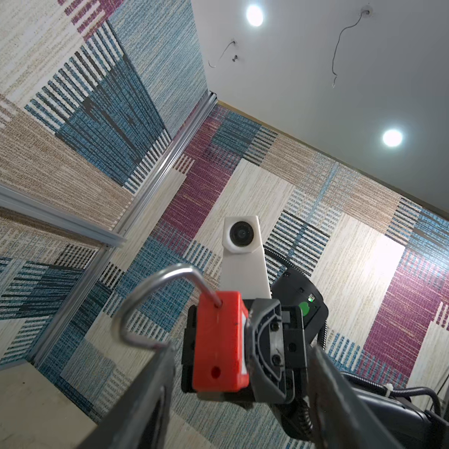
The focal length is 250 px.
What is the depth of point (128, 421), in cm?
6.2
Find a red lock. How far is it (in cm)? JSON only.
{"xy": [219, 365], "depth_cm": 11.0}
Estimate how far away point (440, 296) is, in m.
0.714
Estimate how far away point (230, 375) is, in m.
0.109
